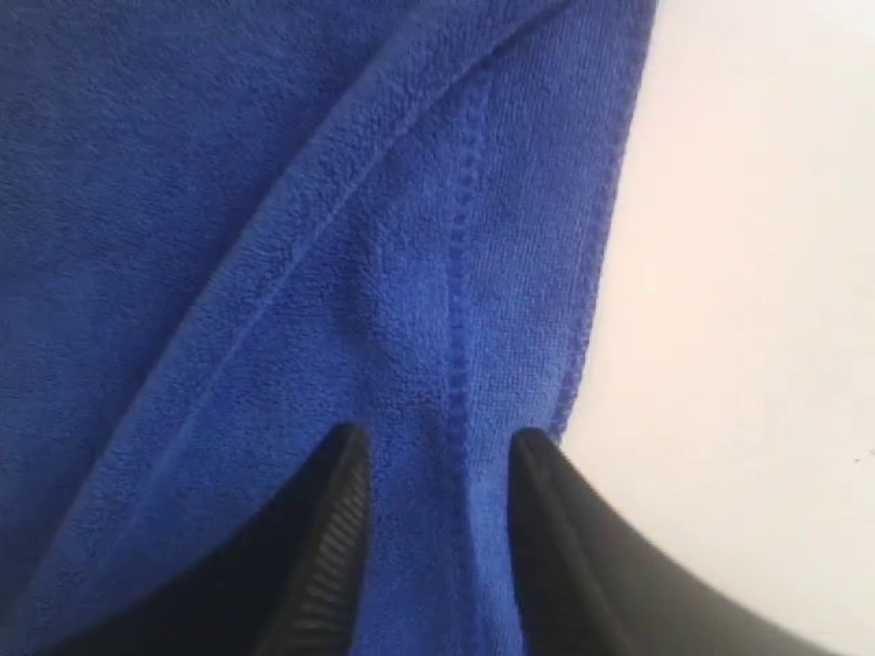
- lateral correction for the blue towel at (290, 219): 3.1 cm to the left
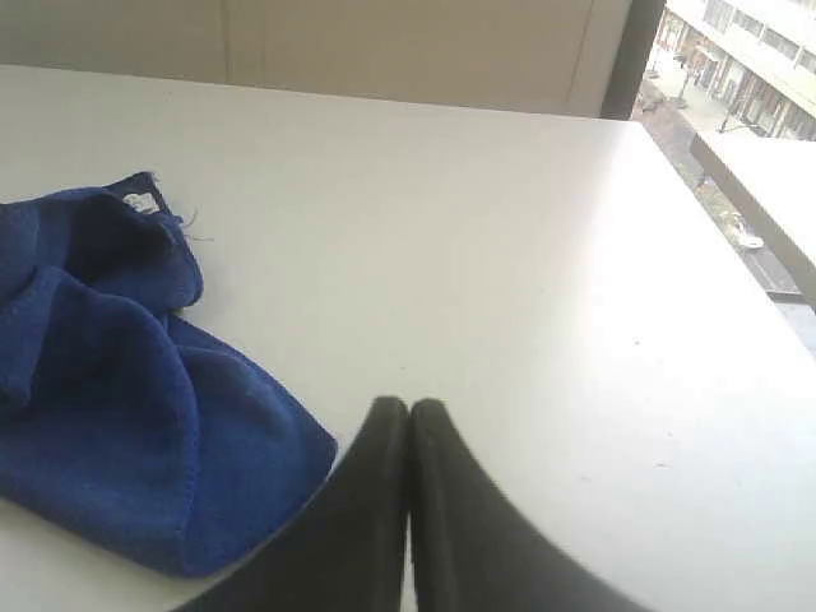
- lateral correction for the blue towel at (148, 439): 12.1 cm to the left
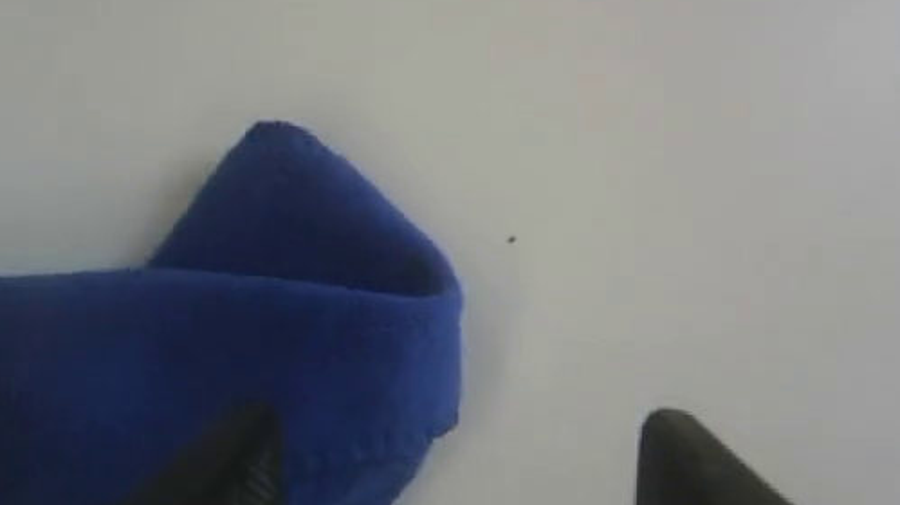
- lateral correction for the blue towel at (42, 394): 8.0 cm to the left
